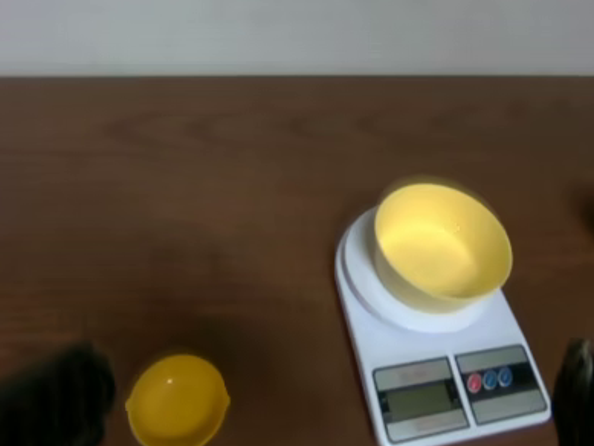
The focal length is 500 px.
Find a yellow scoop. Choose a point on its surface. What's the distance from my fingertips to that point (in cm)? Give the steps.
Where the fingertips would meet: pixel (332, 373), depth ~ 9.5 cm
Yellow scoop: pixel (176, 403), depth ~ 35.7 cm
Ahead = object depth - fingertip depth = 35.7 - 9.5 = 26.2 cm
Right of the fingertips ~ -11.6 cm
Down from the fingertips ~ 11.5 cm
Total distance = sqrt(ahead**2 + right**2 + down**2) = sqrt(26.2**2 + (-11.6)**2 + 11.5**2) = 30.9 cm
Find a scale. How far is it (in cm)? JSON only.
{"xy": [451, 379], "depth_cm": 39.9}
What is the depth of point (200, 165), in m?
0.53
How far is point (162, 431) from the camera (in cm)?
34.9
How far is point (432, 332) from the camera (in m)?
0.42
